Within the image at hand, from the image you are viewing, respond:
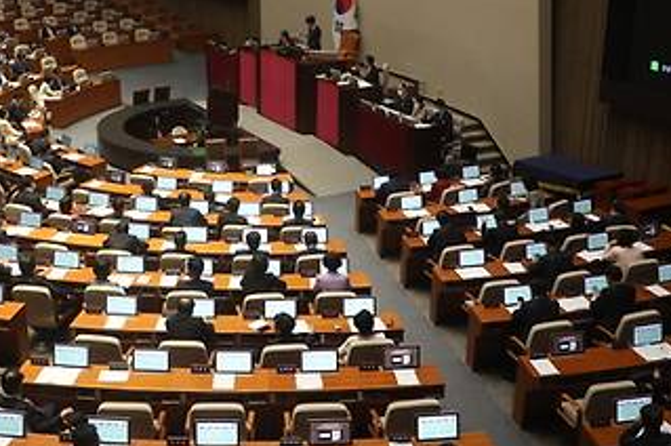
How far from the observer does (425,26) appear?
1994 cm

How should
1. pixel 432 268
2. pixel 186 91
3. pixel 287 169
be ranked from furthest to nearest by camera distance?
1. pixel 186 91
2. pixel 287 169
3. pixel 432 268

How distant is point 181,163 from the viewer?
18.3 metres

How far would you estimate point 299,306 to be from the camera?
11111 mm

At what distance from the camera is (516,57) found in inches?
692

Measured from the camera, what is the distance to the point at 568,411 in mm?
9215

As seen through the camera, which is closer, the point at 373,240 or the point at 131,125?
the point at 373,240

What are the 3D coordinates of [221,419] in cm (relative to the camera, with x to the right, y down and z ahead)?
(-93, 160, 814)

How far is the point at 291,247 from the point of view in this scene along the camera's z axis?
42.7 ft

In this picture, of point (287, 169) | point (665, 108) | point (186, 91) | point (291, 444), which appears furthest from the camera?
point (186, 91)

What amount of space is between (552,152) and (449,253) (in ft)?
20.1

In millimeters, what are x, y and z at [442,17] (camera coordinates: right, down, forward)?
(2087, -4002, 19381)

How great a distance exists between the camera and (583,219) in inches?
531

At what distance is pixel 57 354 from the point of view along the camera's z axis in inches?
368

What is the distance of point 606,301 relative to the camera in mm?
10524

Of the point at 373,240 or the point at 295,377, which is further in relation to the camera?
the point at 373,240

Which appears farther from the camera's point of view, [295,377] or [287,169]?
[287,169]

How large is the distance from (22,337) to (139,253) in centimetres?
211

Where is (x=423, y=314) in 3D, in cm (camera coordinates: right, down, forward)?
(109, 113, 1247)

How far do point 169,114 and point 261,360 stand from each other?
500 inches

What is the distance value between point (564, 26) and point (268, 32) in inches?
421

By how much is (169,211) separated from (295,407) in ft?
20.6

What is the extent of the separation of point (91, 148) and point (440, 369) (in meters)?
11.4
